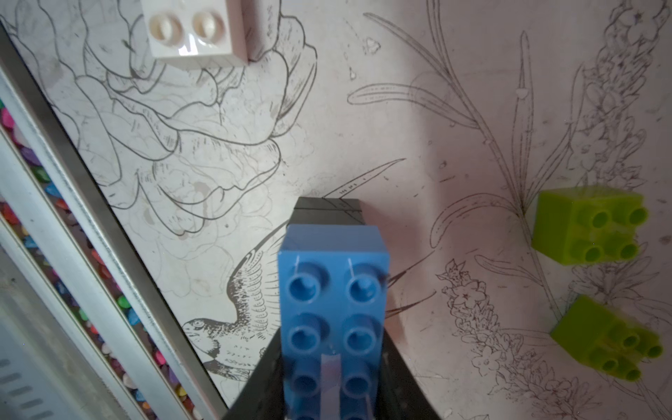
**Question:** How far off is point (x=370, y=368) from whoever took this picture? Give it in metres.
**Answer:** 0.074

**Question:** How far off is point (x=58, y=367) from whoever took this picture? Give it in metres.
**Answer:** 0.149

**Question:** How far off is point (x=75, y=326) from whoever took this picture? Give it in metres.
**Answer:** 0.145

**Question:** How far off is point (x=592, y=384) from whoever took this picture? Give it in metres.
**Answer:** 0.161

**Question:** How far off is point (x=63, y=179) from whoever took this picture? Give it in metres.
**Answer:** 0.122

